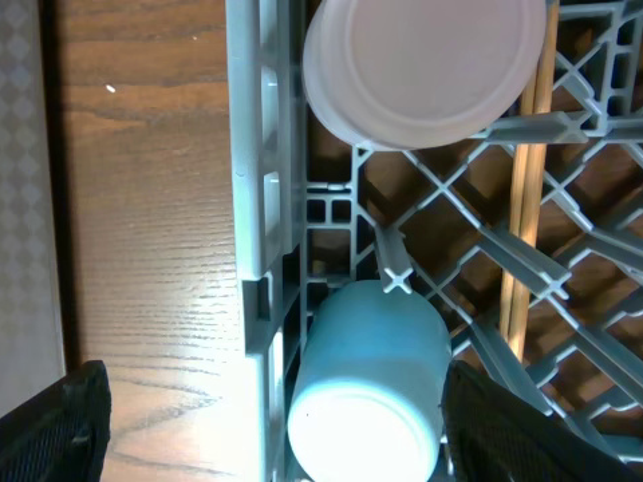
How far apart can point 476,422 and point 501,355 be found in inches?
5.50

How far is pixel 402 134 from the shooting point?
120 millimetres

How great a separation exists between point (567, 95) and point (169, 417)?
1.006ft

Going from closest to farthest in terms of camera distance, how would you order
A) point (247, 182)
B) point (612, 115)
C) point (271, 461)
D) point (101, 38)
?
point (247, 182), point (271, 461), point (612, 115), point (101, 38)

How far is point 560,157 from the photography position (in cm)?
22.7

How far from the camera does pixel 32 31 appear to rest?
240 millimetres

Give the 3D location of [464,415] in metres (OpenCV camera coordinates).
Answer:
(0.028, 0.035, 0.089)

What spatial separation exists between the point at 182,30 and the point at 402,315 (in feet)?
0.64

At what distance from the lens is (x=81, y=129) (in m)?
0.25

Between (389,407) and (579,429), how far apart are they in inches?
5.66

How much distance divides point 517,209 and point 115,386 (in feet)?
0.91

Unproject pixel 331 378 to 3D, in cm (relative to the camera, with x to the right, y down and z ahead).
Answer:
(0.3, 5.2, 16.7)

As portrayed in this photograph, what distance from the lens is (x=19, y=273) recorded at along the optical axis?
0.907ft

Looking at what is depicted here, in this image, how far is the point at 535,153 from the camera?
0.20m

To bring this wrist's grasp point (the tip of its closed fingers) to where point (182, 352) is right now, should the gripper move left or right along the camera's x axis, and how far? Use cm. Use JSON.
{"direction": "left", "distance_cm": 8.4}

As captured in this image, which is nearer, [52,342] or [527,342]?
[527,342]

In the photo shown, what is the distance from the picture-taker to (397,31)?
11.0 cm

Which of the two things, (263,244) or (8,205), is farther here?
(8,205)

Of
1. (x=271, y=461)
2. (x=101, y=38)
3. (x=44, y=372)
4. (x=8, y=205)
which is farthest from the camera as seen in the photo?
(x=44, y=372)

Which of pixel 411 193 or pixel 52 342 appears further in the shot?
pixel 52 342

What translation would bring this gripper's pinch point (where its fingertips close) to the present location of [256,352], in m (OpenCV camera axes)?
(-0.016, 0.009, 0.072)

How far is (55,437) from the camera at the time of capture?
0.07 meters

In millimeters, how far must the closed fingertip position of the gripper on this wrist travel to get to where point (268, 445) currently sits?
98

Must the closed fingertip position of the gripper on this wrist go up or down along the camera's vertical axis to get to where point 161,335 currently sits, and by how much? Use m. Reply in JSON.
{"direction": "down", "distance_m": 0.029}

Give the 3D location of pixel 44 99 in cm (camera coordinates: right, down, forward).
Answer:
(-16.8, -8.6, 24.8)

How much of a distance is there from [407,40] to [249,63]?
2.22 inches

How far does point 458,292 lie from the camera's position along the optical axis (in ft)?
0.84
